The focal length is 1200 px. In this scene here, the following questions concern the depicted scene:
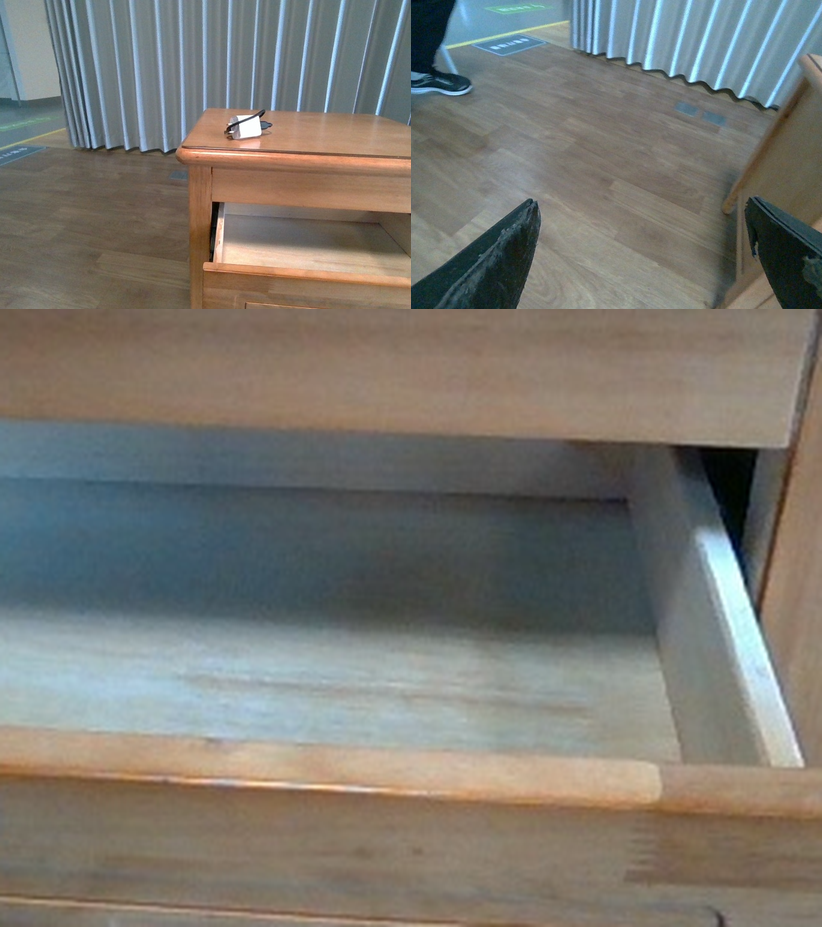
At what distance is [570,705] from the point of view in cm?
43.8

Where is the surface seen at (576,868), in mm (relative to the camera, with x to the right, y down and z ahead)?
(35, 53, 268)

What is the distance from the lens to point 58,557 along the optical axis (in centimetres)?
50.3

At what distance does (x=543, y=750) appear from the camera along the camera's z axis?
420 millimetres

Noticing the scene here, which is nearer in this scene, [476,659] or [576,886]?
[576,886]

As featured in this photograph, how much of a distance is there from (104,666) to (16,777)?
0.643ft

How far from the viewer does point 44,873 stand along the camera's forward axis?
276 mm

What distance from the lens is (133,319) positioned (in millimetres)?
343

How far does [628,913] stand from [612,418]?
0.152 metres

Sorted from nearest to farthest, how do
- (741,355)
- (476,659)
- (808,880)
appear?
(808,880) → (741,355) → (476,659)

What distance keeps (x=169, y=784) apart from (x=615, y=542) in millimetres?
303

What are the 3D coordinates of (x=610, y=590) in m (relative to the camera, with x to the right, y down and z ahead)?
(0.080, -0.012, 0.492)

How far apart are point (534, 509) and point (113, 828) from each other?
313 mm

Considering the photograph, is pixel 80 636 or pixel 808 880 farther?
pixel 80 636

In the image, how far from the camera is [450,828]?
10.30 inches

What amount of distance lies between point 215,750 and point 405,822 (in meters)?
0.044

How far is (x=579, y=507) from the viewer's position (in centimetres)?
54.2

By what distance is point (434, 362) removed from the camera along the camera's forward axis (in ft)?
1.148

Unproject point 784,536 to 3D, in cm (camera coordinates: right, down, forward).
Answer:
(11.8, -2.6, 38.6)

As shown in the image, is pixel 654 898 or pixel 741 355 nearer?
pixel 654 898

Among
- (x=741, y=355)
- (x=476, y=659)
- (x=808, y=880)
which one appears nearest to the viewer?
(x=808, y=880)

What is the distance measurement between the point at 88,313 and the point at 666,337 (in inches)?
6.66

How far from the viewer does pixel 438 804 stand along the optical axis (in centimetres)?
25.7
